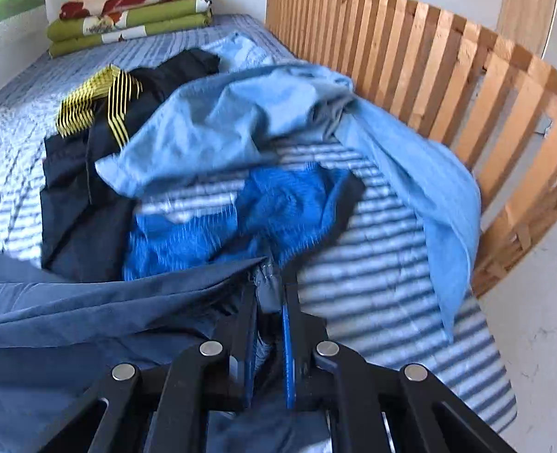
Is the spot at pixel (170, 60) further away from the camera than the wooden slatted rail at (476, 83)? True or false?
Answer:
true
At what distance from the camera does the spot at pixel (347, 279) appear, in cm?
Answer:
28.8
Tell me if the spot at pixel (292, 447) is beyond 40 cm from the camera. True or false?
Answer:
false
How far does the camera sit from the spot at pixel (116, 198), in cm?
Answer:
31.3
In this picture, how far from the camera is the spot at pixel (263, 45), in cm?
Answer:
88.5
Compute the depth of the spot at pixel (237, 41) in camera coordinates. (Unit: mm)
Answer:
497
